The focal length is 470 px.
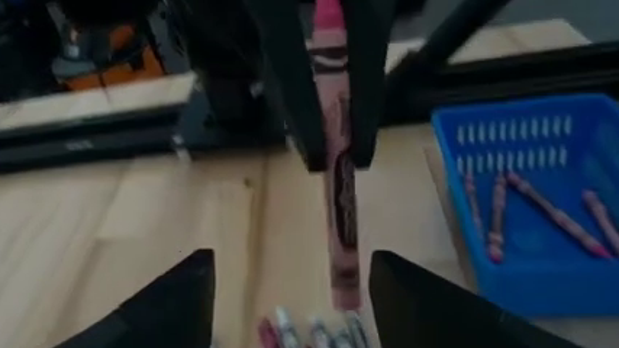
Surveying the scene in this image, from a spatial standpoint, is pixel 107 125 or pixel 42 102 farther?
pixel 42 102

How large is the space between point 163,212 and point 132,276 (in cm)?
7.2

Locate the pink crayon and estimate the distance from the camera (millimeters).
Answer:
(337, 205), 126 millimeters

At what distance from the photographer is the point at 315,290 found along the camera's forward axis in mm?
307

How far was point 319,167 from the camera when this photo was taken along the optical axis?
0.128 metres

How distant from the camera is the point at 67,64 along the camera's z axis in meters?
1.937

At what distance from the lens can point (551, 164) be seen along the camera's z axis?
1.210ft

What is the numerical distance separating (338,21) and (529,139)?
28.4 centimetres

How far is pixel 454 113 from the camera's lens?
1.151 ft

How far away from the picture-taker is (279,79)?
12.6cm

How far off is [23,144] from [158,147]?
0.178m

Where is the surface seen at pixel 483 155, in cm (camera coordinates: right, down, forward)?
(12.8, -1.3, 36.7)

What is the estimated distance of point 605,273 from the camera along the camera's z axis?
0.778ft

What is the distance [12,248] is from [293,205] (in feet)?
0.815

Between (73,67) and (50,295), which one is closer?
(50,295)

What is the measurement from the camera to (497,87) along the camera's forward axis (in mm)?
453

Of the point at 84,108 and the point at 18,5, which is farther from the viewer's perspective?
the point at 18,5

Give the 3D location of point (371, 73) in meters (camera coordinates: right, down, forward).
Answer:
(0.016, -0.026, 0.126)
